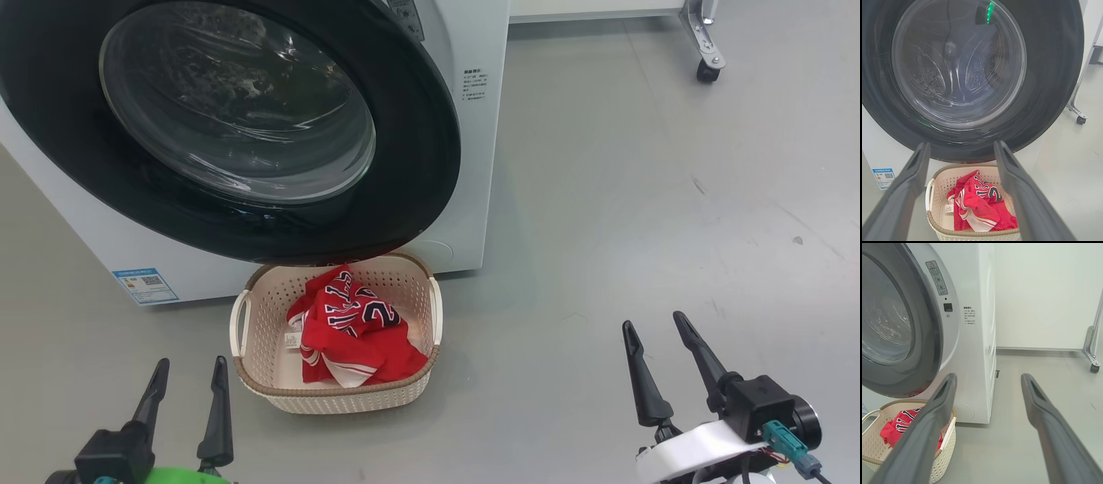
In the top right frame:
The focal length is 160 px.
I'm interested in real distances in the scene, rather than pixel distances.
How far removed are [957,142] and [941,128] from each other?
0.058m

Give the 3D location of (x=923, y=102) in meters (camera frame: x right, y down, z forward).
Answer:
(-0.160, -0.049, 0.433)

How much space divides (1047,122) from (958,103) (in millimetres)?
230

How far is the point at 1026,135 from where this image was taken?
422 mm

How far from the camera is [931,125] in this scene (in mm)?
437

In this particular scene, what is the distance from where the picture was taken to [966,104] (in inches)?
18.06

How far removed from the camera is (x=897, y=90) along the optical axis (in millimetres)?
389

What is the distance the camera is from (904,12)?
1.065 ft

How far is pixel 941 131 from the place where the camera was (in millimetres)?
442

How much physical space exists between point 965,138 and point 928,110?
129mm

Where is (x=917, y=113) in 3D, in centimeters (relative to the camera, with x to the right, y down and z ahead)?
(-17.3, -2.0, 42.0)

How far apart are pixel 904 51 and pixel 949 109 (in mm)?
182

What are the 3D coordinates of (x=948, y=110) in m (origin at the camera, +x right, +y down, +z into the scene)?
(-0.095, -0.028, 0.453)

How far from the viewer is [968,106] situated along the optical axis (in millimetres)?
459

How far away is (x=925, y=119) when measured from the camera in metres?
0.431

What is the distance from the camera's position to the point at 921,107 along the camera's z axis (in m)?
0.432
